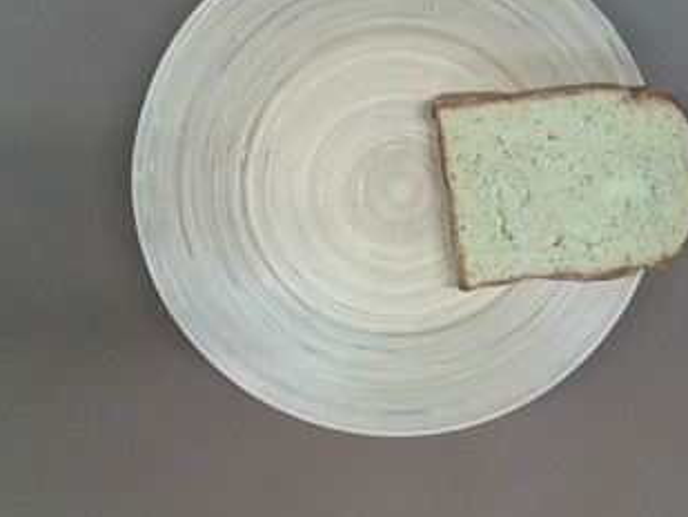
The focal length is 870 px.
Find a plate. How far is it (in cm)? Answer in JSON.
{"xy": [323, 190], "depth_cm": 52.5}
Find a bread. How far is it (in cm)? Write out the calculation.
Position in the image: (571, 181)
Edge pixels: (563, 87), (578, 279)
Size in pixels = √((578 − 563)² + (279 − 87)²) = 193 px
Actual size ≈ 11.0 cm
Depth = focal length × actual size ÷ size in pixels = 870 × 11.0 ÷ 193 = 49.6 cm
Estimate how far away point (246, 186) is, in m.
0.52
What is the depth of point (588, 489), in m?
0.60
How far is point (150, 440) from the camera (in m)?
0.58
